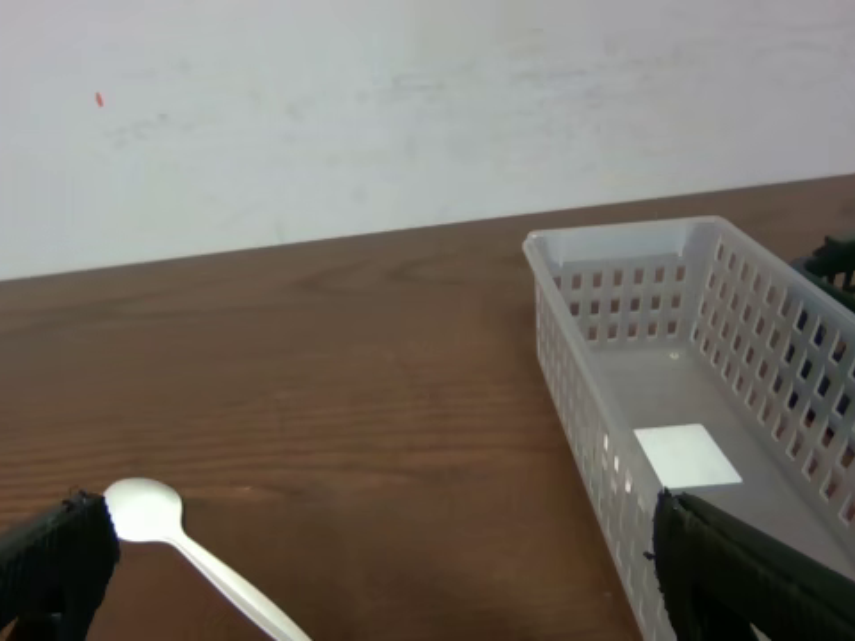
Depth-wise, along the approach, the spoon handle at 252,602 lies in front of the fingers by 0.110 m.
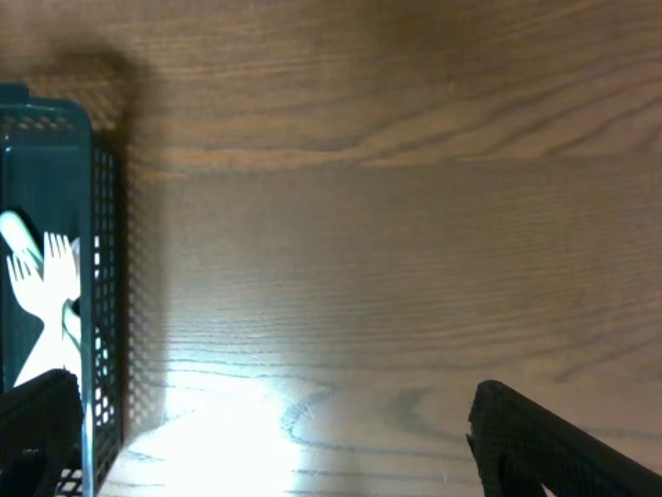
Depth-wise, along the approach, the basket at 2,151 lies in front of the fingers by 0.291 m.
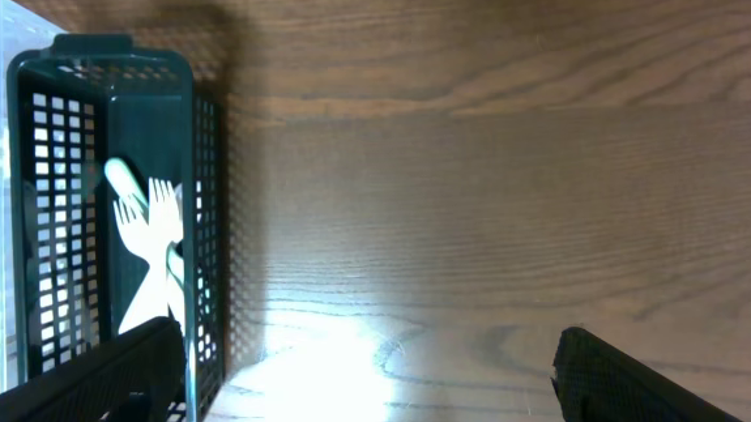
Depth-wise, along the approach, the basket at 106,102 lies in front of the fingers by 0.291 m.
